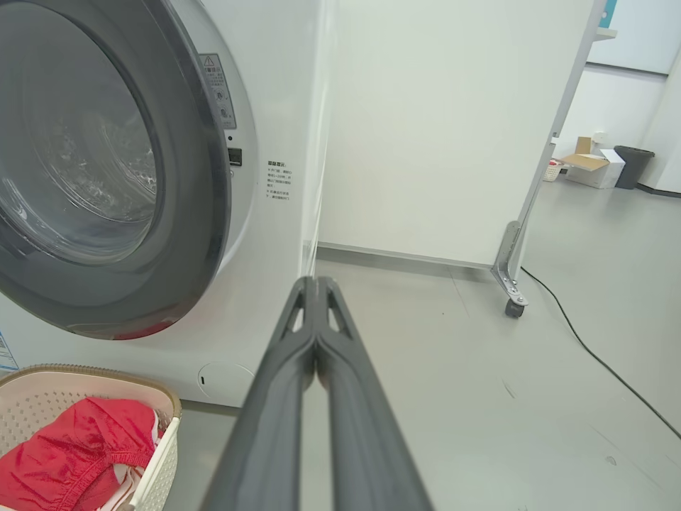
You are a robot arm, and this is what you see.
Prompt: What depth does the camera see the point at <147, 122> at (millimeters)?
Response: roughly 328 millimeters

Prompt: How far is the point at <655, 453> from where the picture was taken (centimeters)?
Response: roughly 66.1 centimeters

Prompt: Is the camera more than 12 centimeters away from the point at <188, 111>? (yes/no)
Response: yes

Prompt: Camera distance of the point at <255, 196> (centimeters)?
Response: roughly 42.4 centimeters

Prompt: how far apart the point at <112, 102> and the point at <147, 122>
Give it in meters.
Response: roughly 0.129 meters

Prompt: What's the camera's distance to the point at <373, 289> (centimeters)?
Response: roughly 108.5 centimeters

